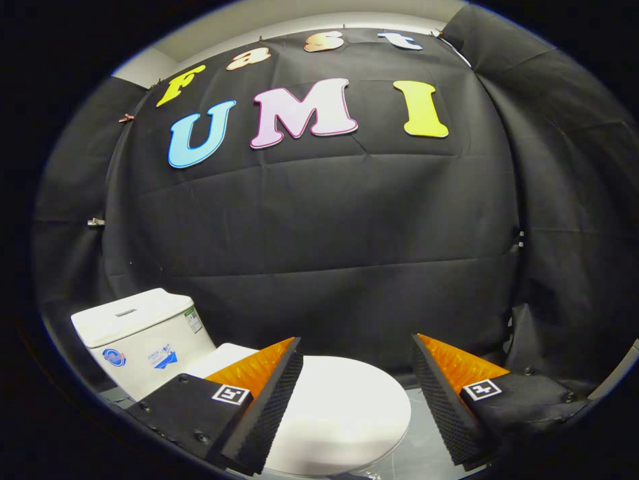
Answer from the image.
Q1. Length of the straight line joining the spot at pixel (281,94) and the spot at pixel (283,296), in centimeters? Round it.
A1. 82 cm.

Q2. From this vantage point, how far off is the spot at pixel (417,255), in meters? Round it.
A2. 0.63 m.

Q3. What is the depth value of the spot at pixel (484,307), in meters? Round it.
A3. 0.63 m.

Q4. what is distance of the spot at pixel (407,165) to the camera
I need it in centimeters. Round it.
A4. 60 cm.

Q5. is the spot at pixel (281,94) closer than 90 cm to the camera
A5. Yep.

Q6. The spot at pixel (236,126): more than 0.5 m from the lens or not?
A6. Yep.

